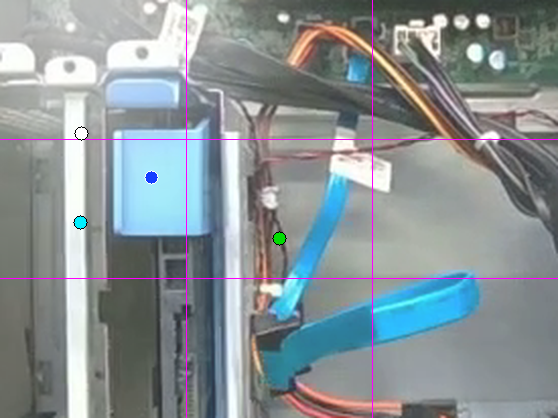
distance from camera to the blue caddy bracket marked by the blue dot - 201 millimeters.
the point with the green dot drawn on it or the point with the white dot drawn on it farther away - The point with the green dot drawn on it.
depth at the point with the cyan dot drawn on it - 206 millimeters.
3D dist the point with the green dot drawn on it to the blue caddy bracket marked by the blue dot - 126 millimeters.
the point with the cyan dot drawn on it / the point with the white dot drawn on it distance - 22 millimeters.
